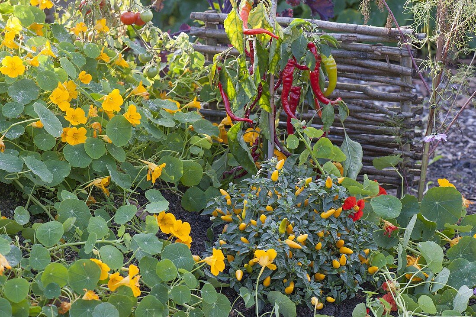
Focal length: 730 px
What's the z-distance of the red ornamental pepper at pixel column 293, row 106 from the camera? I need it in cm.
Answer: approximately 150.9 centimetres
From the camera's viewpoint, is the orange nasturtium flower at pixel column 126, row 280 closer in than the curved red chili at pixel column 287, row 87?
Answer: yes
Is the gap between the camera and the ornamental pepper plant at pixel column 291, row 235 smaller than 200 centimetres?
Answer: yes
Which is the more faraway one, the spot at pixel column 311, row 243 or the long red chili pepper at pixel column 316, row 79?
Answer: the long red chili pepper at pixel column 316, row 79
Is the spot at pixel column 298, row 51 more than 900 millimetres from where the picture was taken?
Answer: yes
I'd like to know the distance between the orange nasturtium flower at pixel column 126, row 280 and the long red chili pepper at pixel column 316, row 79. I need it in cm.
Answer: approximately 60.3 centimetres
